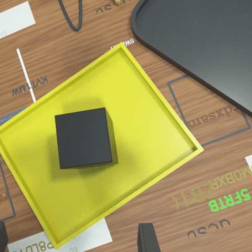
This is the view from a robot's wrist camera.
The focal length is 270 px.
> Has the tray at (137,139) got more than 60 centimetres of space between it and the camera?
No
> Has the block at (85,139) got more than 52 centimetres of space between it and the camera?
No
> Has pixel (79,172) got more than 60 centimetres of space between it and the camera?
No
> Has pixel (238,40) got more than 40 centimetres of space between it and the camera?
No
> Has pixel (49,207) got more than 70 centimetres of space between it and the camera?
No
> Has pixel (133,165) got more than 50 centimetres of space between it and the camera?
No
